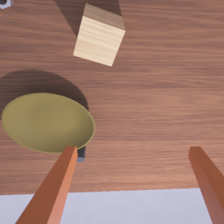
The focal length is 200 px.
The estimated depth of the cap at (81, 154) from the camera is 403 mm.
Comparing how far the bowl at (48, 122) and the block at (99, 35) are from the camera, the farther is the bowl.
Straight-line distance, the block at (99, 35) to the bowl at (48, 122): 212 mm.
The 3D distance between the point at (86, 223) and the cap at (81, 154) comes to 2461 mm.
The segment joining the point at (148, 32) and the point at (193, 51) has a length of 76 mm.
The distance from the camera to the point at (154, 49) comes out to 276 mm.
